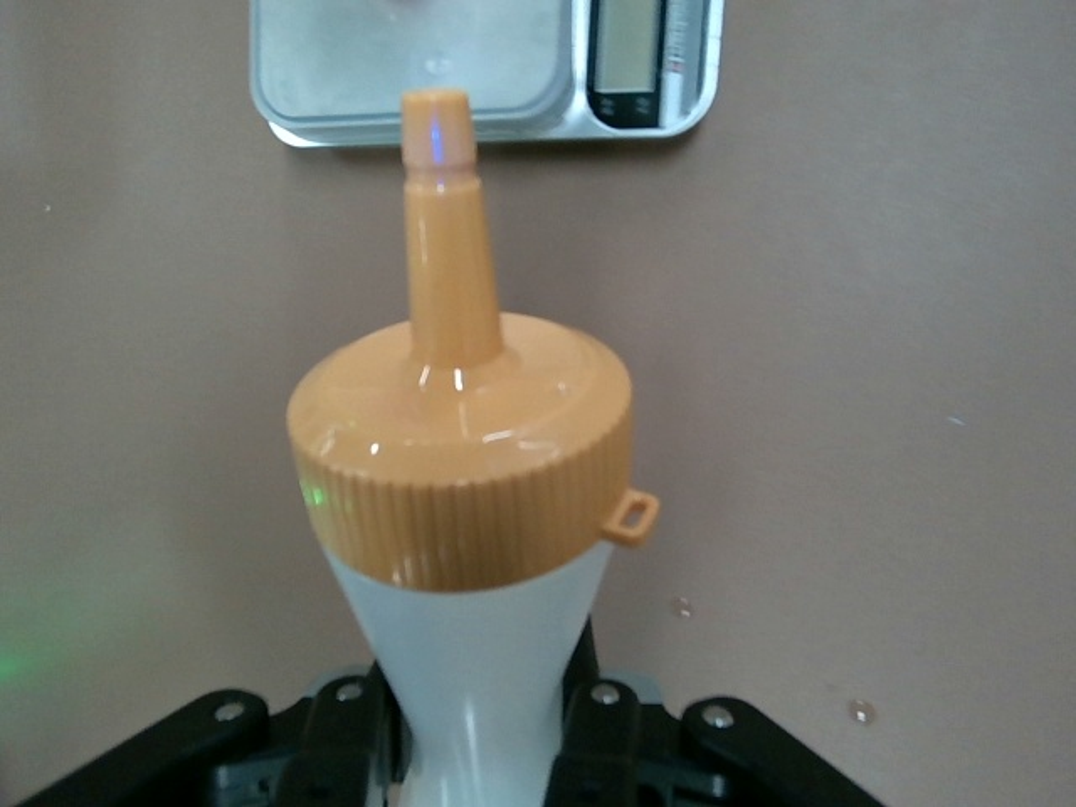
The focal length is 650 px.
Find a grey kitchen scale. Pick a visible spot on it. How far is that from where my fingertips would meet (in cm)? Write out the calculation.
Where the fingertips would meet: at (499, 643), depth ~ 16.4 cm
Grey kitchen scale: at (547, 68), depth ~ 25.3 cm
Forward = object depth - fingertip depth = 25.3 - 16.4 = 8.9 cm
Right of the fingertips ~ 1.3 cm
Down from the fingertips ~ -19.2 cm
Straight-line distance = sqrt(forward**2 + right**2 + down**2) = sqrt(8.9**2 + 1.3**2 + (-19.2)**2) = 21.2 cm
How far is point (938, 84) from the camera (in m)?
0.246
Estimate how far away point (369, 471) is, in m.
0.075
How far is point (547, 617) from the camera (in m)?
0.091
